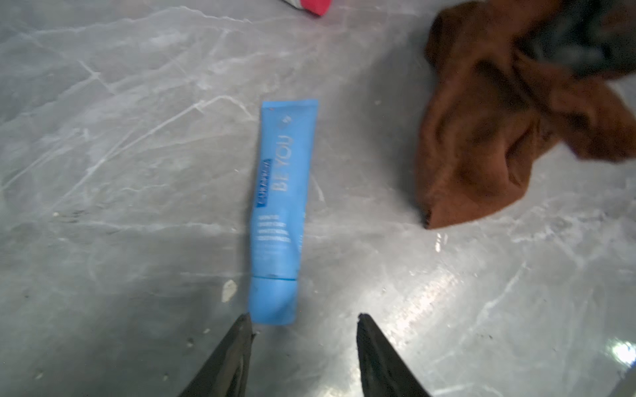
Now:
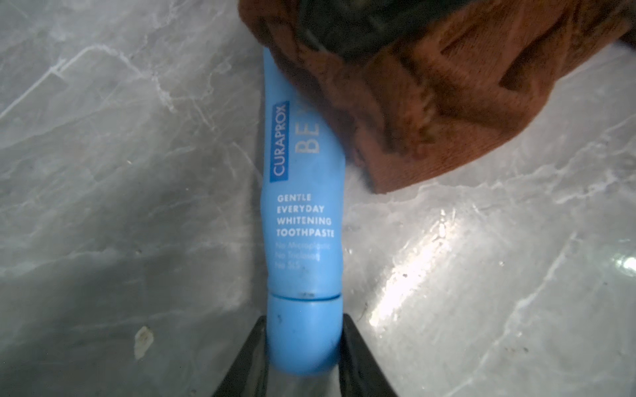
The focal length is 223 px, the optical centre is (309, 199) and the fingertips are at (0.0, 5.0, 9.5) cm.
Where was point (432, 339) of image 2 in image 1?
[427, 320]
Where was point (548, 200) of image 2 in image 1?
[508, 238]
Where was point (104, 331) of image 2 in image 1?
[203, 279]
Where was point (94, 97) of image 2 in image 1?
[219, 126]
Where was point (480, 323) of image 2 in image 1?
[460, 313]
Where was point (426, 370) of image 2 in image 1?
[422, 340]
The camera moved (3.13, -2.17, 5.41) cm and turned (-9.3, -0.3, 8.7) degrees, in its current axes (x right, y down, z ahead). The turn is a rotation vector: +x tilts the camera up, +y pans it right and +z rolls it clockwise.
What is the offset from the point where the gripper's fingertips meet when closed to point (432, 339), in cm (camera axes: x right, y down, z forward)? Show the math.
Match in image 1: (427, 320)
Lens distortion: small
With the camera's turn undone = (427, 320) rotated by (9.3, 0.3, -8.7) degrees = (434, 259)
Parallax in y = 259 - 339 = -80 px
Pixels from centre = 259 - 199 = 60 px
Depth = (focal length × move down - pixels from centre × move ahead) / parallax = (223 × (-2.17) - 60 × 5.41) / (-80) = (-483.91 - 324.6) / (-80) = -808.51 / (-80) = 10.1 cm
Right of the camera ≈ 5.6 cm
Down from the camera ≈ 6.0 cm
Offset = (right, down, depth) - fingertips = (5.6, 6.0, 10.1) - (0.0, 5.0, 9.5) = (5.6, 1.0, 0.6) cm
Would the fingertips close on that exact spot? no
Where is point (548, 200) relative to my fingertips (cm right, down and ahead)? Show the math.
Match in image 1: (508, 238)
Lens distortion: small
With the camera's turn undone = (508, 238) rotated by (9.3, 0.3, -8.7) degrees = (510, 171)
Parallax in x = 510 - 548 = -38 px
Pixels from centre = 510 - 309 = 201 px
Depth = (focal length × move right - pixels from centre × move ahead) / parallax = (223 × 3.13 - 201 × 5.41) / (-38) = (697.99 - 1087.41) / (-38) = -389.42 / (-38) = 10.2 cm
Right of the camera = (x - centre x) × depth / focal length = (548 - 309) × 10.2 / 223 = 10.9 cm
Down from the camera = (y - centre y) × depth / focal length = (200 - 199) × 10.2 / 223 = 0.0 cm
Offset = (right, down, depth) - fingertips = (10.9, 0.0, 10.2) - (0.0, 5.0, 9.5) = (10.9, -5.0, 0.7) cm
Would the fingertips close on that exact spot? no
